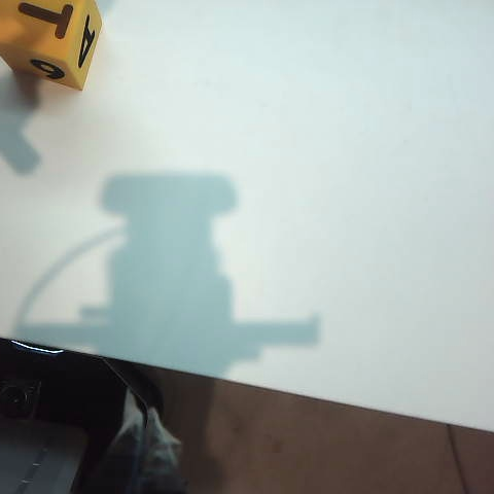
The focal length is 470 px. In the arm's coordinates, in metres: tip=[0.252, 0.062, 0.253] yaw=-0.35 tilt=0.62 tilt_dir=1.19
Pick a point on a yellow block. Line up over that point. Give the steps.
Yellow block: pixel (44, 38)
Where the gripper would land: (169, 320)
Offset right in the image ≈ -0.077 m
Offset up in the image ≈ 0.169 m
Image right, in the arm's axes = (cos(yaw), sin(yaw)) = (cos(-0.35), sin(-0.35)) = (0.939, -0.343)
Image up, in the arm's axes = (-sin(yaw), cos(yaw)) = (0.343, 0.939)
Move = offset right * image right + offset up * image up = -0.077 * (0.939, -0.343) + 0.169 * (0.343, 0.939) = (-0.014, 0.185) m
New position = tip + move = (0.252, 0.062) + (-0.014, 0.185) = (0.238, 0.247) m
Length of the move = sqrt((-0.014)^2 + 0.185^2) = 0.186 m
Already lined up (within 0.02 m)? 0.186 >= 0.02, so no
